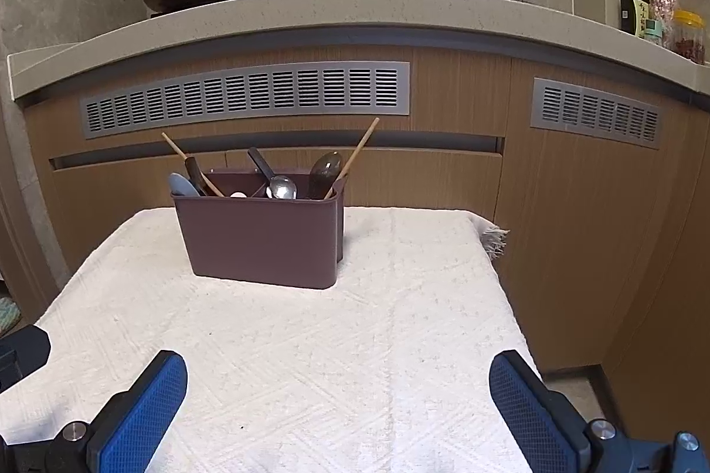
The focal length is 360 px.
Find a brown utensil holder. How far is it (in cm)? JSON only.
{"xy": [259, 239], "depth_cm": 37.2}
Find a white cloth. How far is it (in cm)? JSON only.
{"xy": [337, 448], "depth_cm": 22.7}
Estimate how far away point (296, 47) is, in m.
0.46
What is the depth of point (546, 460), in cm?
6.6
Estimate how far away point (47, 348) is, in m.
0.12
